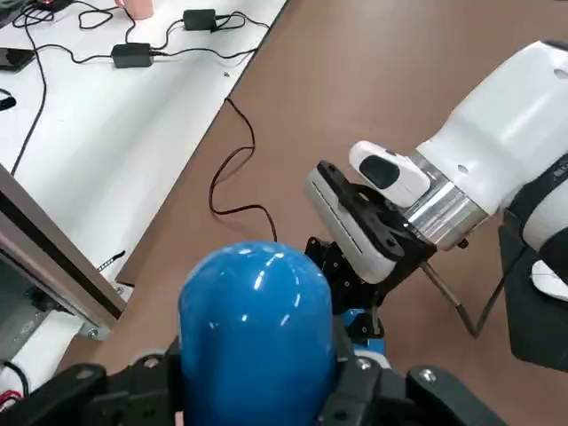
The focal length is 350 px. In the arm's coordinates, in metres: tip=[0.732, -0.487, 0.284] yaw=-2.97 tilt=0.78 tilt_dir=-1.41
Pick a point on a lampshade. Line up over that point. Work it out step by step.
Lampshade: at (252, 327)
Where the gripper would land: (267, 329)
Error right in the picture ≈ 0.000 m
Error up in the picture ≈ -0.020 m
Picture right, in the arm's axes = (cos(yaw), sin(yaw)) = (cos(-2.97), sin(-2.97)) = (-0.985, -0.171)
Picture up, in the arm's axes = (-sin(yaw), cos(yaw)) = (0.171, -0.985)
Move = error right × picture right + error up × picture up = 0.000 × (-0.985, -0.171) + (-0.020) × (0.171, -0.985) = (-0.003, 0.020) m
Target = tip + move = (0.732, -0.487) + (-0.003, 0.020) = (0.729, -0.467) m
Distance to move = √((-0.003)² + 0.020²) = 0.02022 m
Already lined up (within 0.02 m)? 0.02022 ≥ 0.02, so no
